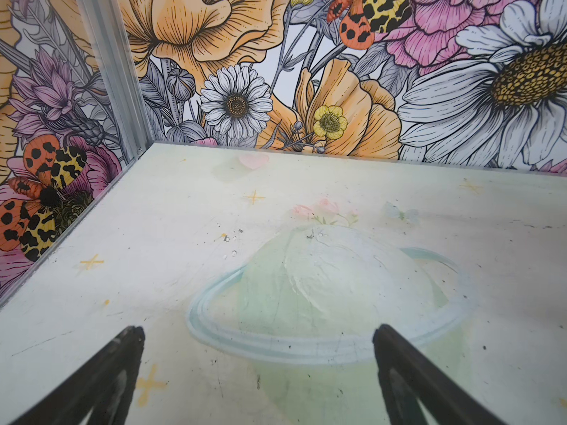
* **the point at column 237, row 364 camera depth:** 18.3 centimeters
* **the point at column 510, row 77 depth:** 38.6 centimeters
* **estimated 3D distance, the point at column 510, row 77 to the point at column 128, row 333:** 54.3 centimeters
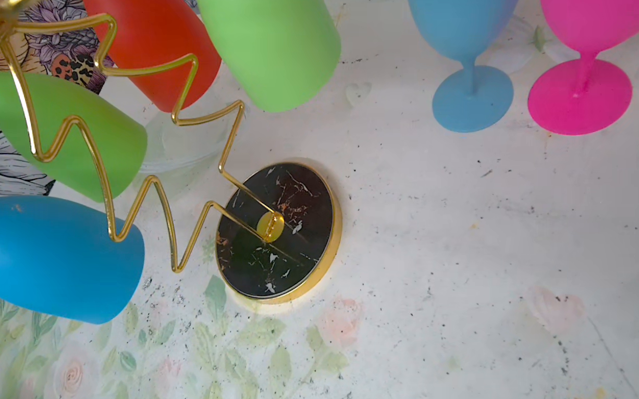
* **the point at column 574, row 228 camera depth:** 29.0 centimeters
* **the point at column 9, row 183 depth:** 65.6 centimeters
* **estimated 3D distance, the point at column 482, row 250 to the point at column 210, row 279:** 30.2 centimeters
